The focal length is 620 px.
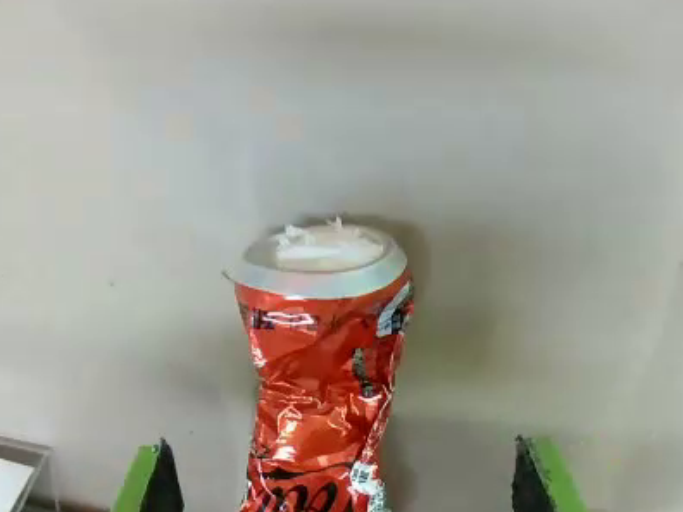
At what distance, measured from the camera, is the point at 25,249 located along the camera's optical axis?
218mm

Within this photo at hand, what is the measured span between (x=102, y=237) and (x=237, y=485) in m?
0.109

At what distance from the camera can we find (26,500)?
23.5 centimetres

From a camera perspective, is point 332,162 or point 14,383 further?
point 14,383

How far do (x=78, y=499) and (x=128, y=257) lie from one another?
11.2 centimetres

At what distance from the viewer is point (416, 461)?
9.03 inches

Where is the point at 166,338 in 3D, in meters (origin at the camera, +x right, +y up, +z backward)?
(-0.064, -0.030, -0.223)

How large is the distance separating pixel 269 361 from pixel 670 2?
18.7cm

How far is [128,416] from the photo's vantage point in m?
0.230

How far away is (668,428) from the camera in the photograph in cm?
22.4

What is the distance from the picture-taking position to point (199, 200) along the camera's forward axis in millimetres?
212

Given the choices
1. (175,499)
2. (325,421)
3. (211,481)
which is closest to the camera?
(175,499)

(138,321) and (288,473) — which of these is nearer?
(288,473)

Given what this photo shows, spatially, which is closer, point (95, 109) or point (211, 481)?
point (95, 109)

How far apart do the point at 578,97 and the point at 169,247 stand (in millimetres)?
152

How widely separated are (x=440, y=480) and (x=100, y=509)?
144mm

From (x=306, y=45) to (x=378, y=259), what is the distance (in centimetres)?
7.8

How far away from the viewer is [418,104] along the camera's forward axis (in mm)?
204

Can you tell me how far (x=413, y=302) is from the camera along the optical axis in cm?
21.7

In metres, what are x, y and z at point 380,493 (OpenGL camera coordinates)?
(0.013, -0.081, -0.202)

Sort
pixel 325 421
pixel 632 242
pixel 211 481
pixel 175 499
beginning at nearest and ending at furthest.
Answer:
1. pixel 175 499
2. pixel 325 421
3. pixel 632 242
4. pixel 211 481

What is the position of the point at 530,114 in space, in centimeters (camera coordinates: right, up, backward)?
(6.4, 4.9, -20.3)

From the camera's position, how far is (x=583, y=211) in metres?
0.209
